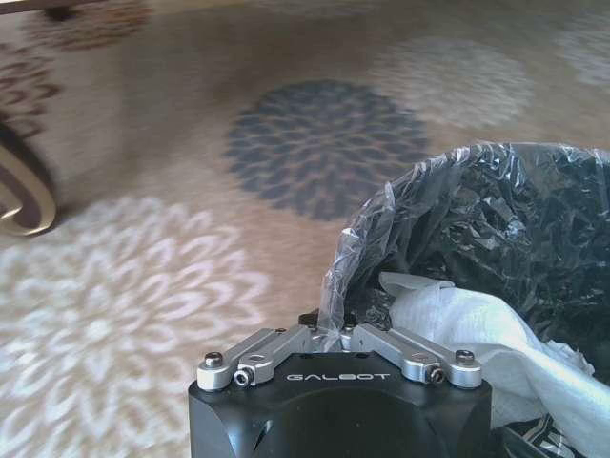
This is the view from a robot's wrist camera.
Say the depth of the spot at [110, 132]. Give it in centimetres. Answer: 70 cm
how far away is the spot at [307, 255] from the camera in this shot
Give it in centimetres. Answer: 55 cm
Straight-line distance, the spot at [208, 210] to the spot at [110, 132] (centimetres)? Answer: 28 cm
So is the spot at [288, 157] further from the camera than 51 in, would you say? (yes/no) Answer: no
